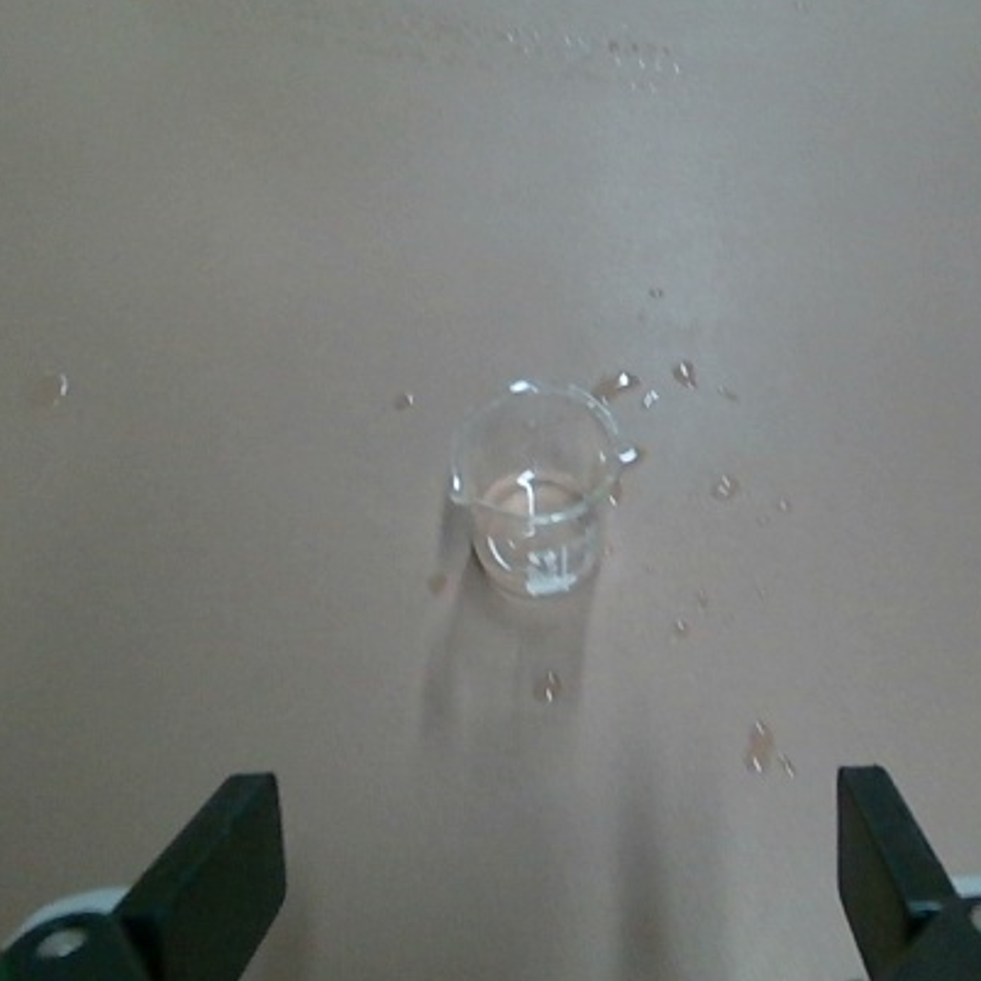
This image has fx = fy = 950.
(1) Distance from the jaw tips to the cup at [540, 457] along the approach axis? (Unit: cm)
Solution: 19.2 centimeters
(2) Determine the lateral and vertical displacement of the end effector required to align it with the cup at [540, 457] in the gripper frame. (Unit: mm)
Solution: left 19 millimeters, then up 31 millimeters
